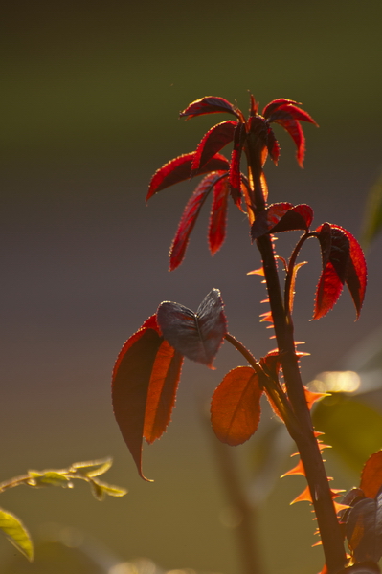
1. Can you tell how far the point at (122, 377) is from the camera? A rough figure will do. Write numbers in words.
Nineteen centimetres.
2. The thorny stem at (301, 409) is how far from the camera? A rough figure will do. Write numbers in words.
Eighteen centimetres.
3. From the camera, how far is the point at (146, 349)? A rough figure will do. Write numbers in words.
Nineteen centimetres.
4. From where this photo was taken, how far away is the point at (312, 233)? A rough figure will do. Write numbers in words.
Nineteen centimetres.
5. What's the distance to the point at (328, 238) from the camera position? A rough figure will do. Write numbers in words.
Eighteen centimetres.
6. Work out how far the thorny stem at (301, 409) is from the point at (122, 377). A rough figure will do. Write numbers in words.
Four centimetres.
